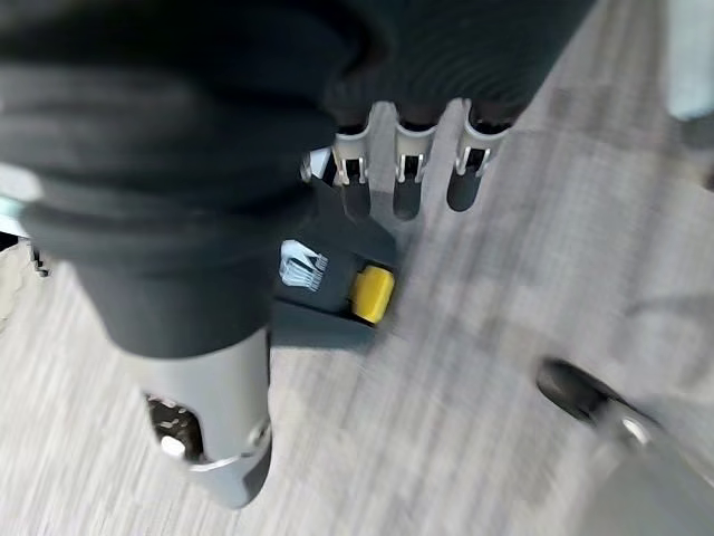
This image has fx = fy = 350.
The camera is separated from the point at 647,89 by fifty-seven centimetres.
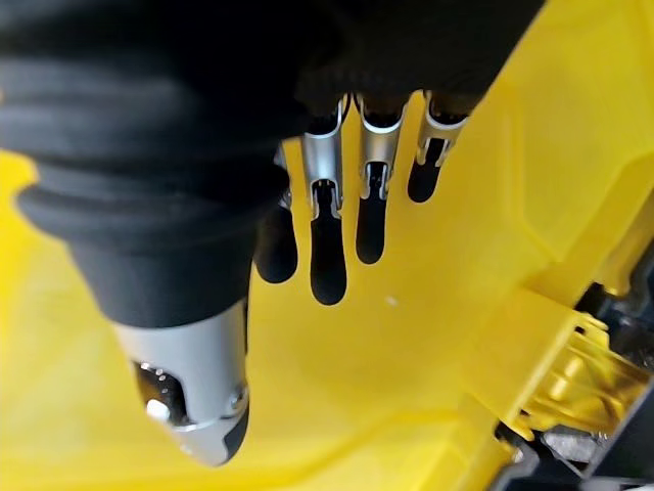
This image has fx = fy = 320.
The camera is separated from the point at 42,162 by six centimetres.
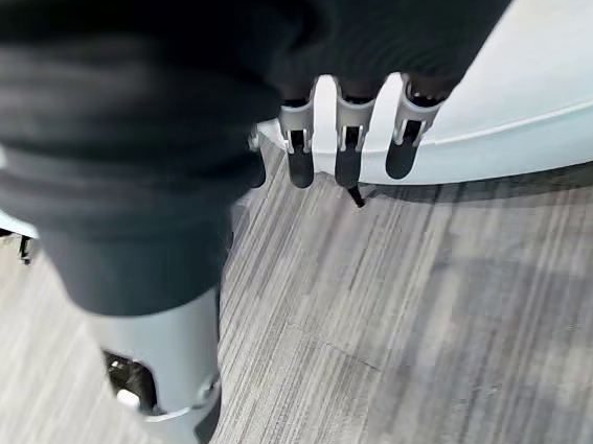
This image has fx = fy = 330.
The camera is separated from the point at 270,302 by eighty-seven centimetres.
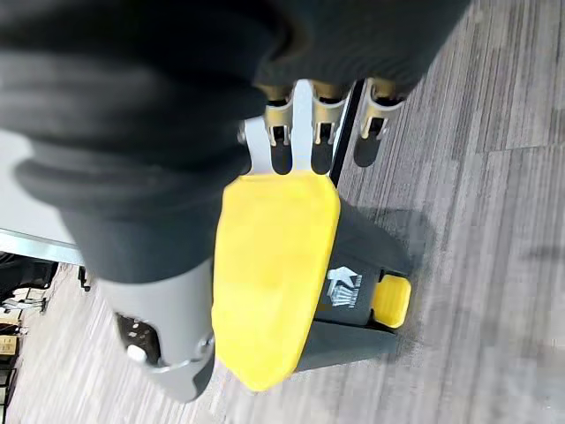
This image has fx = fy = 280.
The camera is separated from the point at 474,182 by sixty centimetres.
